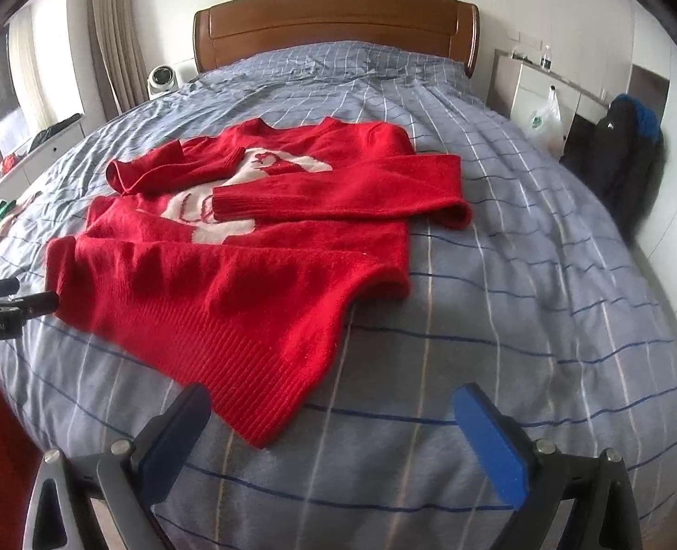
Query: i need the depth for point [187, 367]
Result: About 14.5 cm.
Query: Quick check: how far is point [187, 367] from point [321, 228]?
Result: About 14.0 cm.
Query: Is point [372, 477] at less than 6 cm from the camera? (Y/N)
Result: N.
